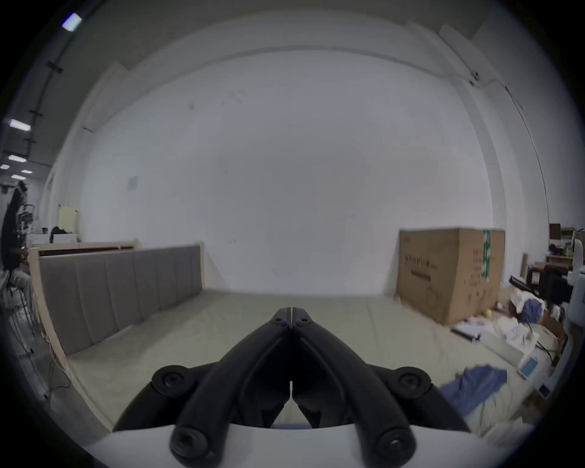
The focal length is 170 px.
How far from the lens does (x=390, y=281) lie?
1.159 meters

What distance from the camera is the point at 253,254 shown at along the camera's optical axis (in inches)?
48.90

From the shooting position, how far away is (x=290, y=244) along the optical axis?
1.221m

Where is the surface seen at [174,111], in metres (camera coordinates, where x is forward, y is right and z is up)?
(1.352, -1.378, 1.433)

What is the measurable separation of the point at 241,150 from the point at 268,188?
16.50 inches

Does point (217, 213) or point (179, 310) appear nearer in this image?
point (179, 310)

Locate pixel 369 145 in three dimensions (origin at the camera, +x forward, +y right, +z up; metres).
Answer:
(1.177, 0.606, 0.711)

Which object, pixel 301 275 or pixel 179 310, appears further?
pixel 301 275

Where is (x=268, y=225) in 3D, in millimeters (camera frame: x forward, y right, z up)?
(1236, -175, 64)

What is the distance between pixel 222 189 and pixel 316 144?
814 mm

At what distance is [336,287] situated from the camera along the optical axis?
1192 millimetres

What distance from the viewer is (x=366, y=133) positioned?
117.9cm

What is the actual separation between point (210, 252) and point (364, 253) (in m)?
1.179

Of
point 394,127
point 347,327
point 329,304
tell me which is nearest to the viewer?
point 347,327

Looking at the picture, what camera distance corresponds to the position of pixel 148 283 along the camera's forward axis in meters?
0.658

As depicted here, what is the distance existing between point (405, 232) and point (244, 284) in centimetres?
125.2

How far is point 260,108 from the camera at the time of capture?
1265 millimetres

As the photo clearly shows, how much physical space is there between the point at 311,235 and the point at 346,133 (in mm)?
868

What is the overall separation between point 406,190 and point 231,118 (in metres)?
1.631

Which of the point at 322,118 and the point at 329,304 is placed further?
the point at 322,118

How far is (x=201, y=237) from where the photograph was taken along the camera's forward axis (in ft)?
4.190

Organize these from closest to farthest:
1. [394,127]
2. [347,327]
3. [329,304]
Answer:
[347,327], [329,304], [394,127]

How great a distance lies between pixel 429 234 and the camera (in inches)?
31.19
